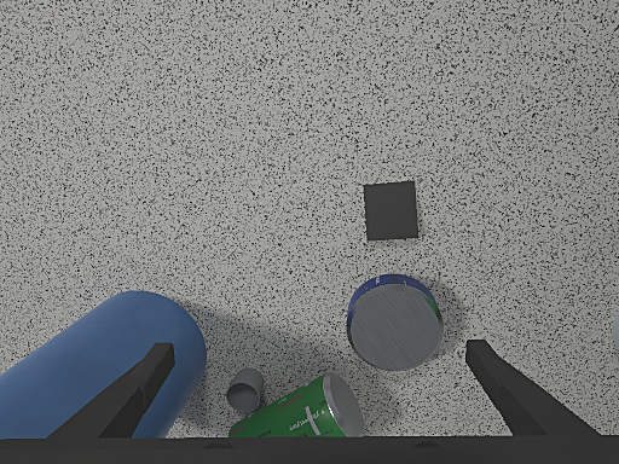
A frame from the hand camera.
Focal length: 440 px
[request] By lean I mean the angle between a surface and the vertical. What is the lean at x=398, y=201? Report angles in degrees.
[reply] about 78 degrees
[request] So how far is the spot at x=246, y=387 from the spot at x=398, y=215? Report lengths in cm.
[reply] about 23.5 cm
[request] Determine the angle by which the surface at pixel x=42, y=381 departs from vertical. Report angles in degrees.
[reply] about 0 degrees
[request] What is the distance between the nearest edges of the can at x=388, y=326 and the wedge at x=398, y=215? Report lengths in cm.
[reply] about 3.4 cm
